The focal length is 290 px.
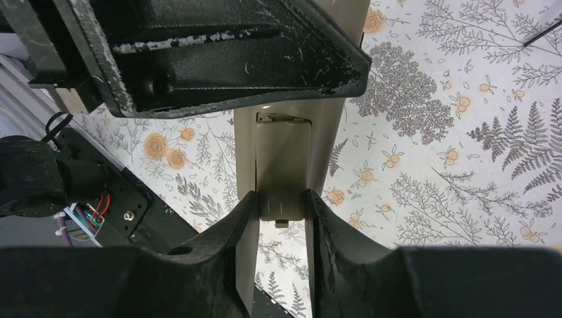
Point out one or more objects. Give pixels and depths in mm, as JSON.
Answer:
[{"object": "remote control", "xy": [283, 159], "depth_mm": 130}]

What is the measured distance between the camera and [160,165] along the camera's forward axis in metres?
0.412

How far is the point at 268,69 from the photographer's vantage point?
9.6 cm

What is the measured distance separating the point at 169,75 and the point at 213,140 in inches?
11.66

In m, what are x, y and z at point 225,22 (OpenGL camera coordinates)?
(-0.018, 0.043, -0.087)

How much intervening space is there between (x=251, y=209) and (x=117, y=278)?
8.6 centimetres

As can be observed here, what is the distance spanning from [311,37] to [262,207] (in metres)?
0.083

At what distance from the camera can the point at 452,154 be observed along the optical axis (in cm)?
31.5

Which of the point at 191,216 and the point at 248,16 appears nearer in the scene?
the point at 248,16

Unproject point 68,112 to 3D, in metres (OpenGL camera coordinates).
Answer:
(-0.067, 0.015, -0.088)

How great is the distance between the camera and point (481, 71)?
0.308 m

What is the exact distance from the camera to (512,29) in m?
0.301

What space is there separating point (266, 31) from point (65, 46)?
5.8cm

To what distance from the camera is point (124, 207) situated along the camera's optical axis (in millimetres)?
418

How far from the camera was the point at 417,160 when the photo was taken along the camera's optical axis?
32.4 cm

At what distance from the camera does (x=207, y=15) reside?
8.6cm

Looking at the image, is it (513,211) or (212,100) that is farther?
(513,211)

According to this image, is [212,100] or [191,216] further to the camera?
[191,216]
